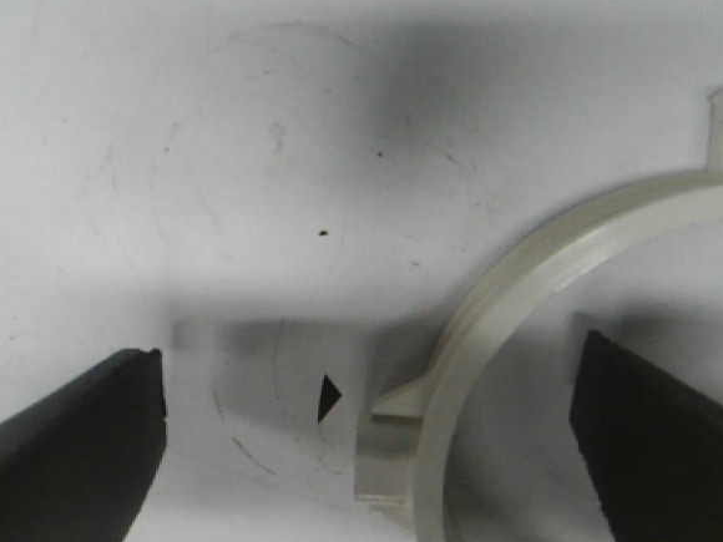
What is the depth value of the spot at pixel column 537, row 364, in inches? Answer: About 5.2 in
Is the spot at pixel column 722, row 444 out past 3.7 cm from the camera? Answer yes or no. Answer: Yes
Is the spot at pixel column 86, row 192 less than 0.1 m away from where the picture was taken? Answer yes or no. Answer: No
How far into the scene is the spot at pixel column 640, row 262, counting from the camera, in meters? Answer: About 0.125 m
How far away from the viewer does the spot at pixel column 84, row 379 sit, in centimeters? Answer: About 9.0 cm
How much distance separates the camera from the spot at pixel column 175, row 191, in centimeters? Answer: About 13.0 cm
